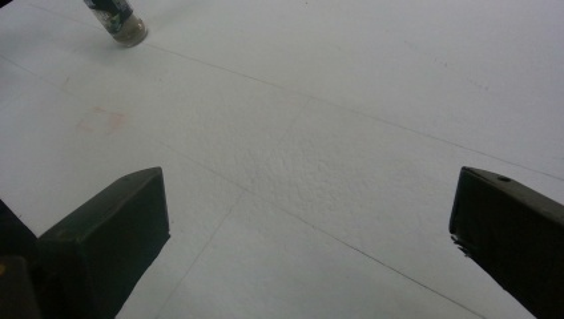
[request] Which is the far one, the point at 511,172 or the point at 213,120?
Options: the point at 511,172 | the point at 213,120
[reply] the point at 213,120
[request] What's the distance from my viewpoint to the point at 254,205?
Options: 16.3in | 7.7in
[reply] 7.7in
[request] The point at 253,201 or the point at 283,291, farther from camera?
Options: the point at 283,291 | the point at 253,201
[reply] the point at 253,201
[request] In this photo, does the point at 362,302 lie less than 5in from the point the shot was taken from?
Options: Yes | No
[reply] No
